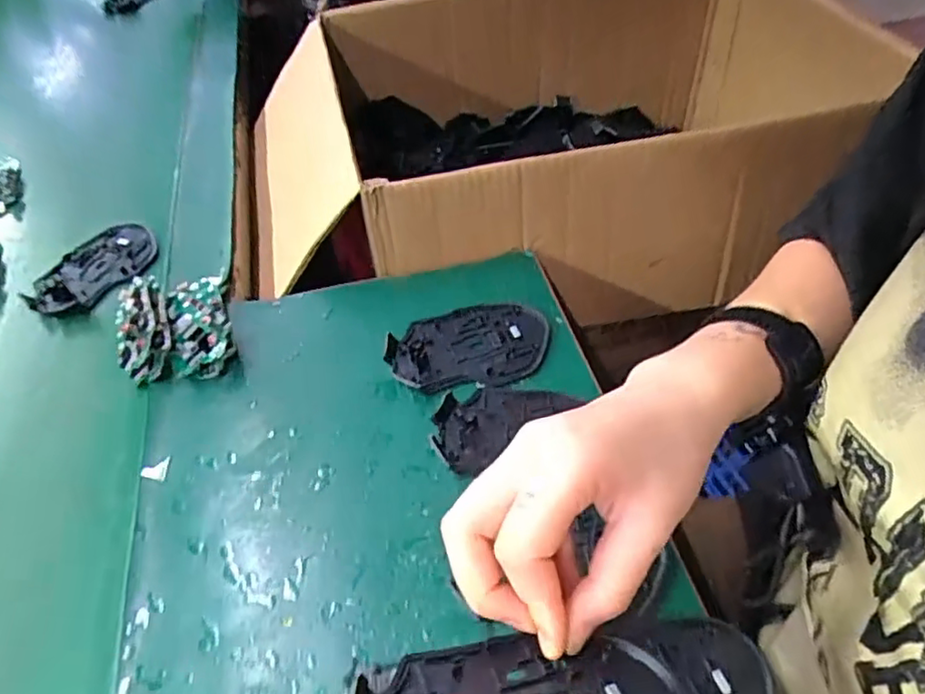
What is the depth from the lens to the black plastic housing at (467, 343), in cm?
45.1
